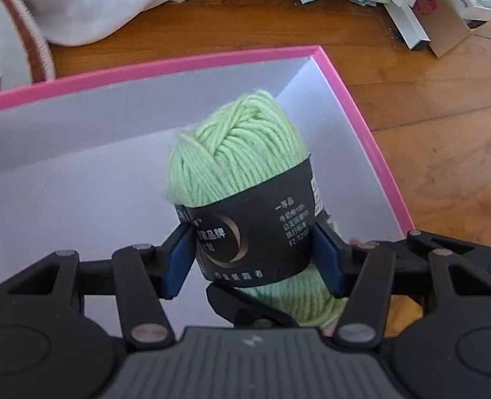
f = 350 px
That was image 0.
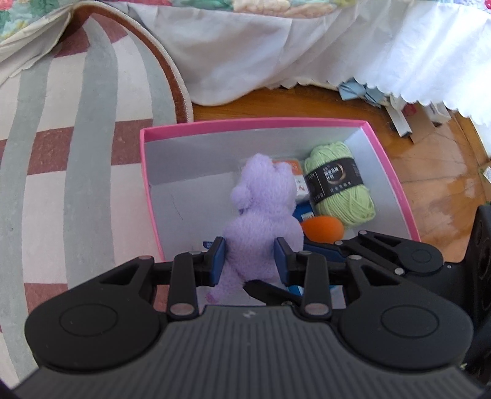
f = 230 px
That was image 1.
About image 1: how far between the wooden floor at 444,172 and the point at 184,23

about 90.0 centimetres

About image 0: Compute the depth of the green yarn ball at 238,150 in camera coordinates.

about 14.1 centimetres

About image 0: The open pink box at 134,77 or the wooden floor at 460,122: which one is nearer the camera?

the open pink box

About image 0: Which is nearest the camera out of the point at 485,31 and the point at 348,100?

the point at 348,100

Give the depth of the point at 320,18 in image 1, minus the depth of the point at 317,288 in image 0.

7.1 centimetres

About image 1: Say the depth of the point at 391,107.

about 51.3 centimetres

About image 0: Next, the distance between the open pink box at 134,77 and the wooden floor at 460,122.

about 55.4 centimetres

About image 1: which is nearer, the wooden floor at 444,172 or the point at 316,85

the point at 316,85

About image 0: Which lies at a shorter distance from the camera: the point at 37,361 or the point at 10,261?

the point at 37,361

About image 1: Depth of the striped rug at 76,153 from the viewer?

about 23.0 centimetres

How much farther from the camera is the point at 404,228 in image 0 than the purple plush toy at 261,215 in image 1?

10.2 centimetres

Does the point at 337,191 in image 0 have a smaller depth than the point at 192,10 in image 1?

no

